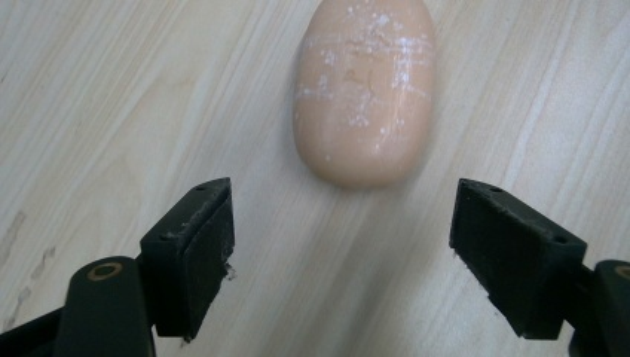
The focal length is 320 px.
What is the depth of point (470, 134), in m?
0.14
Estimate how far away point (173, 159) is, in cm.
16.2
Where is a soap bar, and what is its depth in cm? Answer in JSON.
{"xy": [364, 89], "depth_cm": 12.6}
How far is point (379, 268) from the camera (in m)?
0.14
